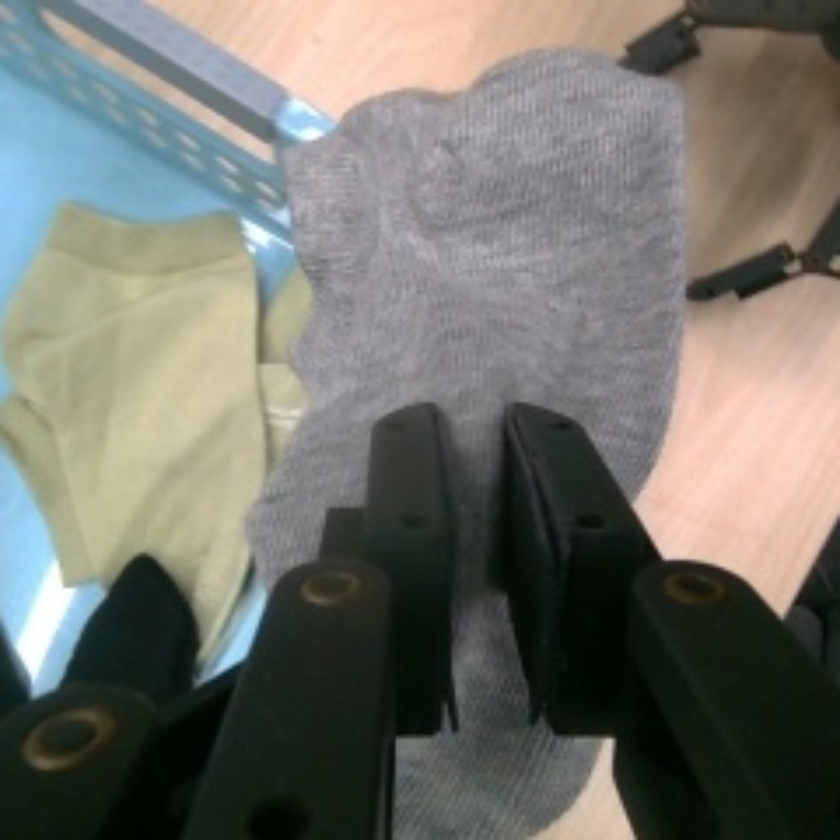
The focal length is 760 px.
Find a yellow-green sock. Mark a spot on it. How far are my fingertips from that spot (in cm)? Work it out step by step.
Where the fingertips would meet: at (468, 463), depth ~ 11.2 cm
Yellow-green sock: at (131, 390), depth ~ 26.6 cm
Ahead = object depth - fingertip depth = 26.6 - 11.2 = 15.4 cm
Right of the fingertips ~ -10.3 cm
Down from the fingertips ~ -1.7 cm
Total distance = sqrt(ahead**2 + right**2 + down**2) = sqrt(15.4**2 + (-10.3)**2 + (-1.7)**2) = 18.6 cm
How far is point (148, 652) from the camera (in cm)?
25.5
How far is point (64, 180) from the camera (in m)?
0.27
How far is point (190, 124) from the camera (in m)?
0.23
